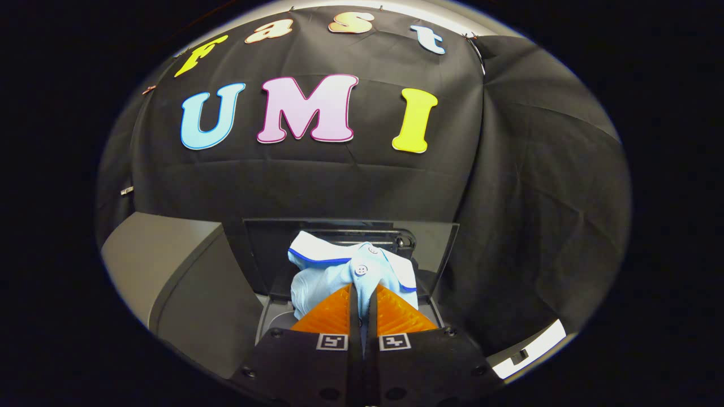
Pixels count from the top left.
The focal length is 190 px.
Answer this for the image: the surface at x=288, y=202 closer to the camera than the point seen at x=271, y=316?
No

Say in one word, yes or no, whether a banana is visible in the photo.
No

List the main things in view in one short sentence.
There are colourful cut-out letters on a black curtain, a light blue cloth item, a dark open box-like object, and a gripper with orange fingertips.

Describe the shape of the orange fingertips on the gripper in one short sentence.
The orange fingertips are roughly triangular.

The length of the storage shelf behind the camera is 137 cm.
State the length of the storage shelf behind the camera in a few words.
137 cm

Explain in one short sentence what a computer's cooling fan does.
A cooling fan moves air through the computer to carry heat away from its parts.

